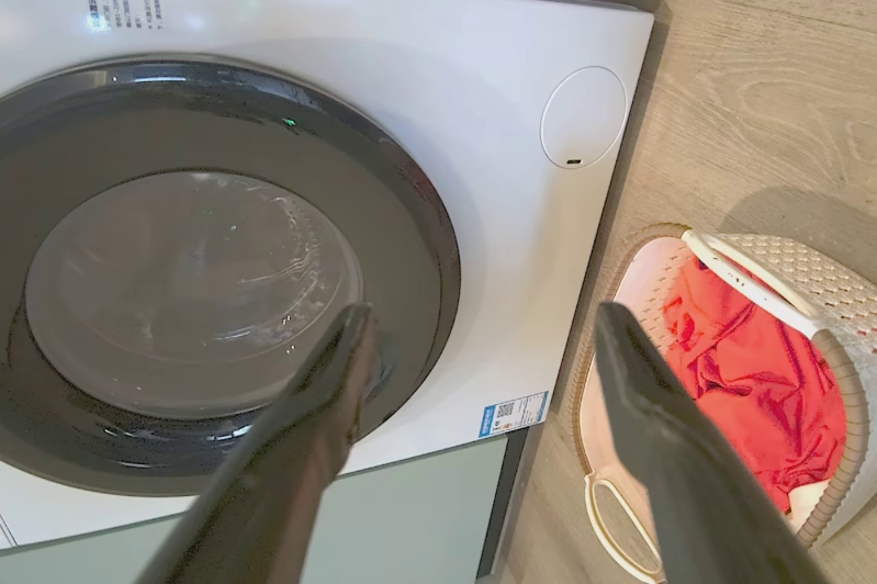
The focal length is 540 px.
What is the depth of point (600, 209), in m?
0.675
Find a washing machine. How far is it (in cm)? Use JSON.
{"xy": [142, 153], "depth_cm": 44.0}
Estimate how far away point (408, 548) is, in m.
0.883
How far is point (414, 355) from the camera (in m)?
0.627
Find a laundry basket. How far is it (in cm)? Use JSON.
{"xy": [873, 339], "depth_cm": 32.1}
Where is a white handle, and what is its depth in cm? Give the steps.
Position in the image: (766, 299)
Edges: (683, 234), (813, 334)
Size in the image = √((813 - 683)² + (334 - 234)²) = 164 px
Actual size ≈ 10.3 cm
Depth = focal length · actual size / size in the image = 540 · 10.3 / 164 = 33.9 cm
